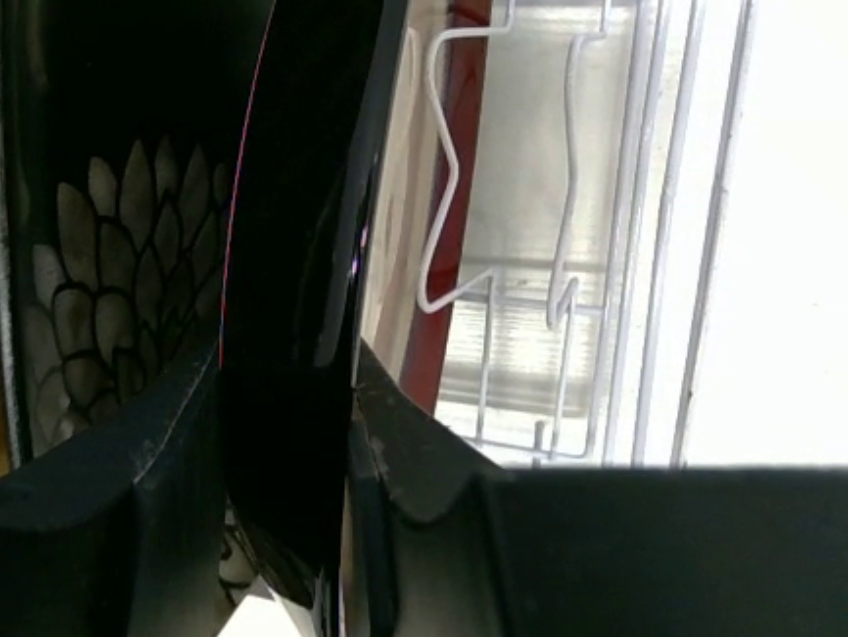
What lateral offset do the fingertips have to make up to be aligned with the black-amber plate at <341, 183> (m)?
Right: 0.01 metres.
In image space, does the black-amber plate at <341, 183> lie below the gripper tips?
No.
